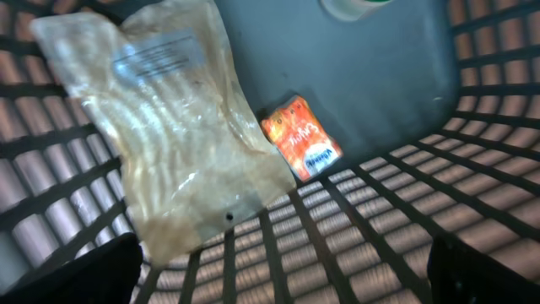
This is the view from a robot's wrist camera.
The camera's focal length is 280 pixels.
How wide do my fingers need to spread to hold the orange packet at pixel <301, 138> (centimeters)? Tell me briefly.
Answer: The orange packet at pixel <301, 138>: about 4.8 centimeters.
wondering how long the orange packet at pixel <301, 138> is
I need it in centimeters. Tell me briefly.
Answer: 7.7 centimeters.
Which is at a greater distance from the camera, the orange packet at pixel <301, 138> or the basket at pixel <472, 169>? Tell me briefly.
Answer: It's the orange packet.
